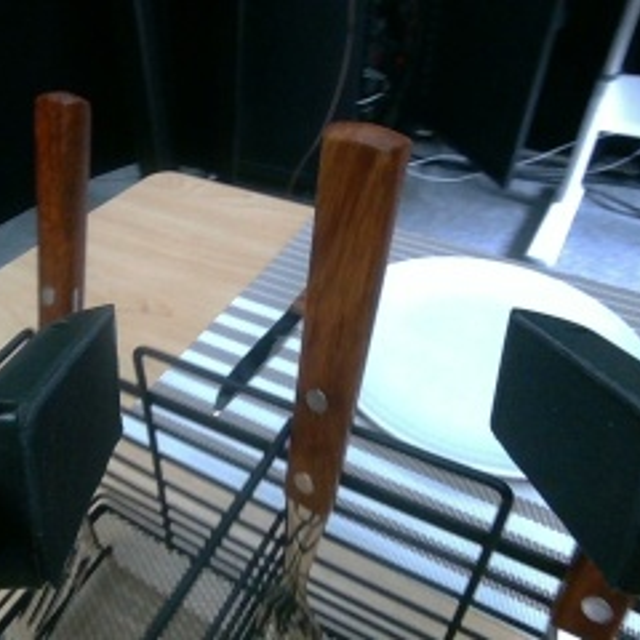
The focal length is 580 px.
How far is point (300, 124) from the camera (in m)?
1.53
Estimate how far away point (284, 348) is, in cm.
39.6
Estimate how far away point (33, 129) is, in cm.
135.2
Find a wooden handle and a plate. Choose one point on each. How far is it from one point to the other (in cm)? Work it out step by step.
Wooden handle: at (60, 108), depth ≈ 16.1 cm
Plate: at (449, 297), depth ≈ 42.5 cm
Offset across the image ≈ 20.5 cm
Depth offset = 42.5 − 16.1 = 26.4 cm
Total distance = √(offset across the image² + depth offset²) = √(20.5² + 26.4²) = 33.4 cm
